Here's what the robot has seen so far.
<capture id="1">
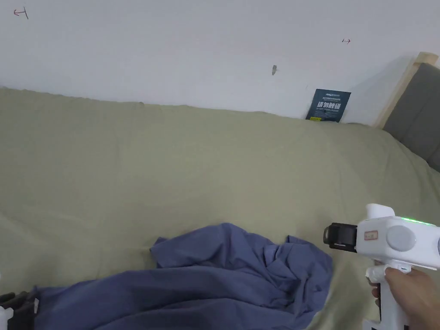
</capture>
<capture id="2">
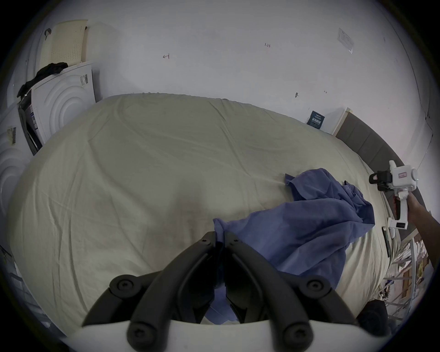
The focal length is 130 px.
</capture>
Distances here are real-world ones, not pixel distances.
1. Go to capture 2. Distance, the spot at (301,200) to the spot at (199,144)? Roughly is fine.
about 11 in
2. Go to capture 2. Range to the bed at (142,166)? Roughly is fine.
about 9 in
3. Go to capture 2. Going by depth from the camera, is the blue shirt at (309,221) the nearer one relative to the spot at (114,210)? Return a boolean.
false
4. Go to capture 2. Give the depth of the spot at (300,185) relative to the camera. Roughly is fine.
about 10 in
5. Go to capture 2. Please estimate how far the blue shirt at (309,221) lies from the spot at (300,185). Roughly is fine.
about 4 in
